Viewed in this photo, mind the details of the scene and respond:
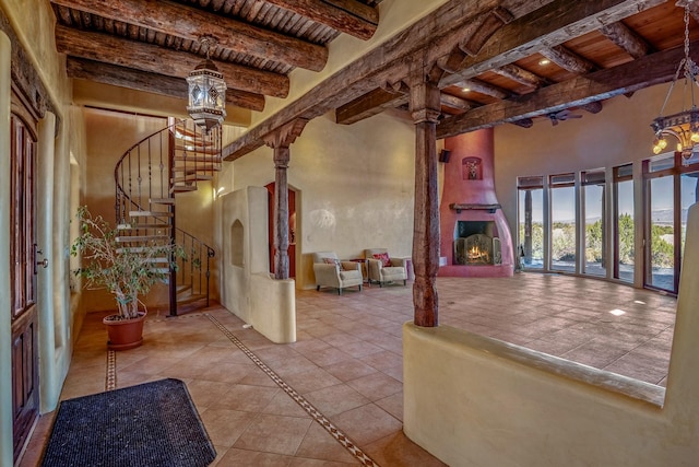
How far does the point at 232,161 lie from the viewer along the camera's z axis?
697 centimetres

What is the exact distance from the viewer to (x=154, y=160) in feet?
23.0

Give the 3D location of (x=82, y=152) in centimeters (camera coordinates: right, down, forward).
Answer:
(-407, -123, 556)

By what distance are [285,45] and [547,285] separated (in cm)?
755

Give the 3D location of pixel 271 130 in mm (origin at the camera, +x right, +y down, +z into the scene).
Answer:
(-1061, -1394, 4957)

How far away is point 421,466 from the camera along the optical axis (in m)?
2.19

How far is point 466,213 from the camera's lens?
1000 centimetres

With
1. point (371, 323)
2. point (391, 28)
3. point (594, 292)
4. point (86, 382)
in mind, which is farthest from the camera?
point (594, 292)

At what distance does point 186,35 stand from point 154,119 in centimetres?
435

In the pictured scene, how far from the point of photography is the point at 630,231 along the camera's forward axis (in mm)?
8445

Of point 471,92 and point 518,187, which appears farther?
point 518,187

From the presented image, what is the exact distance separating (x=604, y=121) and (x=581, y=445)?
31.1 feet

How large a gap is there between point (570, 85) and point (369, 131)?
440 cm

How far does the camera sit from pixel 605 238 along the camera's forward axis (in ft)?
29.8

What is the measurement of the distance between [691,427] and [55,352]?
4.20 meters

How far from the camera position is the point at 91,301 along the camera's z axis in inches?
246

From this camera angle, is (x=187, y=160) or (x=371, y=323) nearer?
(x=371, y=323)

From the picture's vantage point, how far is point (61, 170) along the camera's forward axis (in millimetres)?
3348

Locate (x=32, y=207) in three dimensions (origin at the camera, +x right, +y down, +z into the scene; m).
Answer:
(-2.45, -0.20, 2.82)

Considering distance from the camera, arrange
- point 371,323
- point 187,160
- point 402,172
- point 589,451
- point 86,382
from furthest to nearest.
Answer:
point 402,172, point 187,160, point 371,323, point 86,382, point 589,451

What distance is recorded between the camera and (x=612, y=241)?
8727 millimetres

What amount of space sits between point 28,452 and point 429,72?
3708 millimetres

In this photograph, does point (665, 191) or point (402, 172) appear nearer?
point (665, 191)
